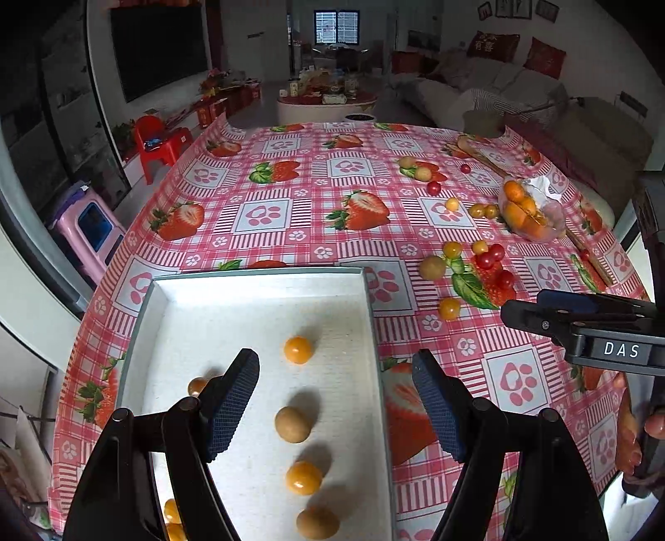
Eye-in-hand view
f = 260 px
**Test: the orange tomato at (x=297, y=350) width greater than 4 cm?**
No.

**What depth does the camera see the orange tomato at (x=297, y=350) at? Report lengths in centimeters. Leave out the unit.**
18.7

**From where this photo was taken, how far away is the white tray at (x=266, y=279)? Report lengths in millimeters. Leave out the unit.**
219

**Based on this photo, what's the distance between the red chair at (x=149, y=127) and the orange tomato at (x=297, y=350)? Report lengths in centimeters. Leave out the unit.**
215.9

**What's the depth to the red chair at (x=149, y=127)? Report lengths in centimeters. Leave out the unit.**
128.8

